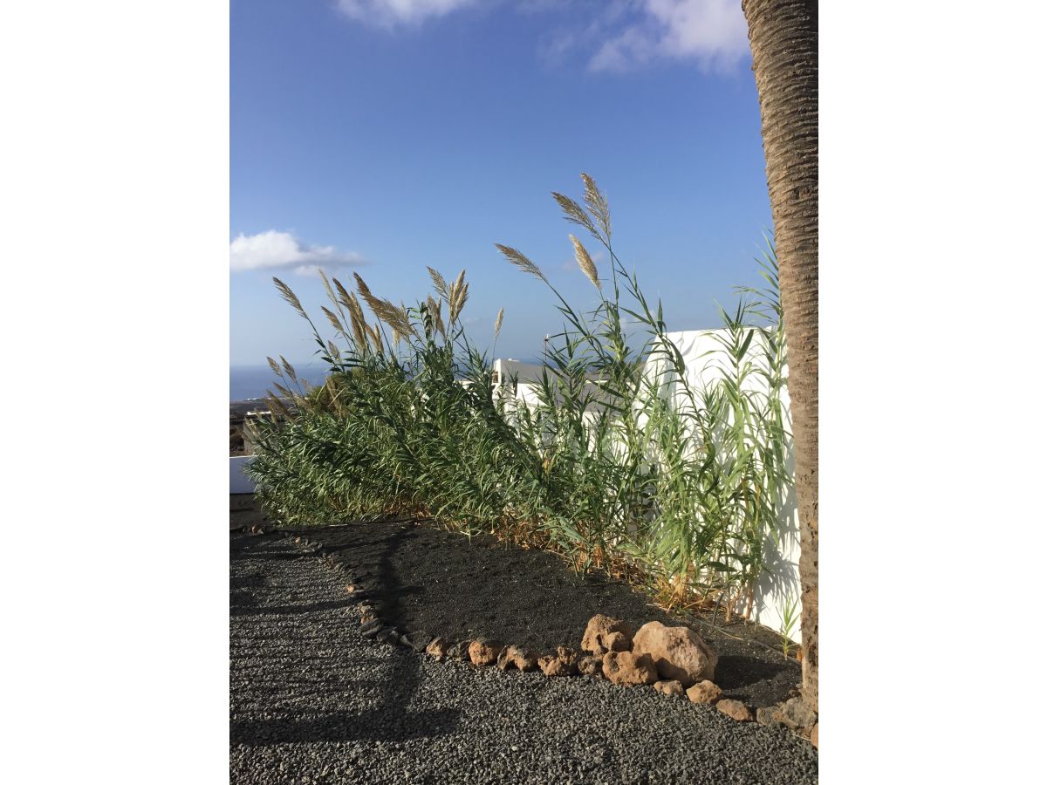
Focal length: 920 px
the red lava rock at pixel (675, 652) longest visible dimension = 46 cm
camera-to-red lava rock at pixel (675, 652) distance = 486 cm
